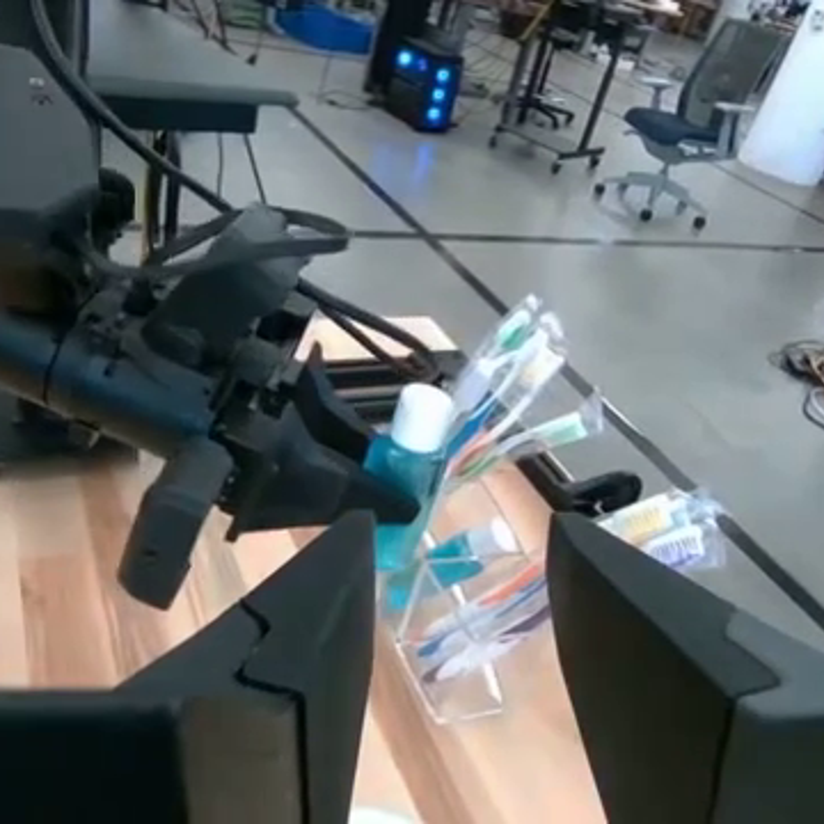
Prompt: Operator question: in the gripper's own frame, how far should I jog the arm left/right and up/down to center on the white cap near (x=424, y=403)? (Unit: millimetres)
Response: Right: 2 mm and down: 48 mm.

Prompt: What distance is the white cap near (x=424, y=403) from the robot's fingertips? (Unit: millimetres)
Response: About 199 mm.

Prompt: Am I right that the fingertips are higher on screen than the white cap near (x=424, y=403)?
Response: No.

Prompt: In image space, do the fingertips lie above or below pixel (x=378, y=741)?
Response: Above.

